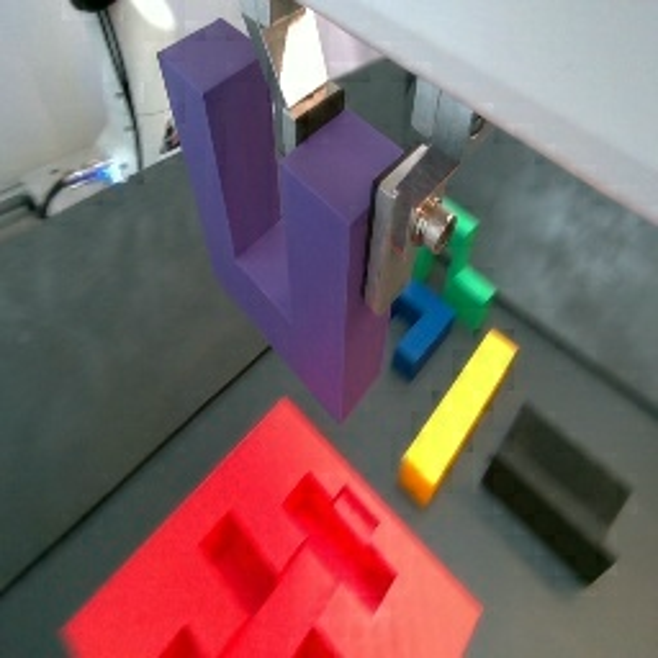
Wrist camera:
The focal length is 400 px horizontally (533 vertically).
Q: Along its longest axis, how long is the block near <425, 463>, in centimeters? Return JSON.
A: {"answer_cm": 20.2}
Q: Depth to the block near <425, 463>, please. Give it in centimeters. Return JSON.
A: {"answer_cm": 41.0}
